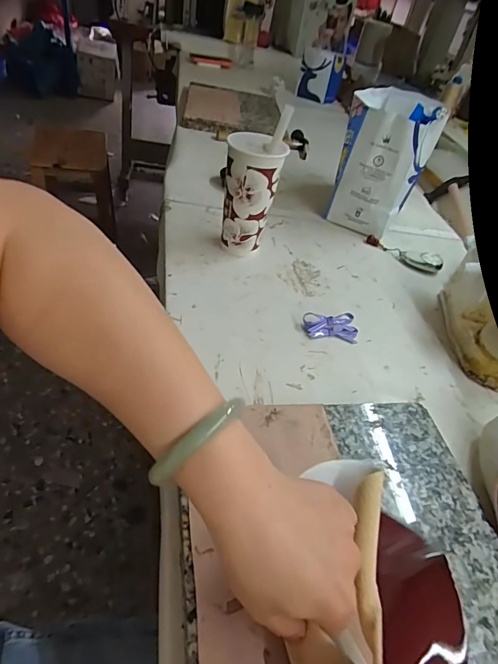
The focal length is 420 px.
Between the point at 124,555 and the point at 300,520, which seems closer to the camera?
the point at 300,520

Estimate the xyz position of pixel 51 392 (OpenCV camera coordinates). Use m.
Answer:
(-0.589, 0.179, 1.256)

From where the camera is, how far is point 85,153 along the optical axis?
1422mm

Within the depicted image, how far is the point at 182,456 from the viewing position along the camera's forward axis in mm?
215

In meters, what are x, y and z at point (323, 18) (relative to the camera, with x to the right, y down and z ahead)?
(0.330, -1.387, 1.863)

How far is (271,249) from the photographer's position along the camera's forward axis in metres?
0.72

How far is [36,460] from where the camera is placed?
1.09 meters

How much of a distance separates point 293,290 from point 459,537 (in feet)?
1.26

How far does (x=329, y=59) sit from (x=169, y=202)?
1.14m

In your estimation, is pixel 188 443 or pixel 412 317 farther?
pixel 412 317

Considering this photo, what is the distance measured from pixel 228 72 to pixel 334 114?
467mm

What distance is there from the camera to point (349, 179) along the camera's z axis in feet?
2.49

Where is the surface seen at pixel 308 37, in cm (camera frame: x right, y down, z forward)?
(27.1, -135.2, 193.1)

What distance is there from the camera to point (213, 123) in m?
1.09

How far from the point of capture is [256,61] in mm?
1825

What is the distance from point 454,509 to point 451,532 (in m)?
0.03

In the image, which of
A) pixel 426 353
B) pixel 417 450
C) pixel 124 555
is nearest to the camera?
pixel 417 450

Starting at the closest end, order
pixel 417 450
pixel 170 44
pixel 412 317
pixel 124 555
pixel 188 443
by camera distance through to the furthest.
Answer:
pixel 188 443, pixel 417 450, pixel 412 317, pixel 124 555, pixel 170 44

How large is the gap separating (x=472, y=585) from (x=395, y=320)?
1.216 feet

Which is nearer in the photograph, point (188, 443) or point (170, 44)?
point (188, 443)

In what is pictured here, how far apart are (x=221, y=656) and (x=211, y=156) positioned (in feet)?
2.97

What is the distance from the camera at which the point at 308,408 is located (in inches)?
17.44

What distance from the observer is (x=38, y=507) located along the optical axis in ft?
3.33
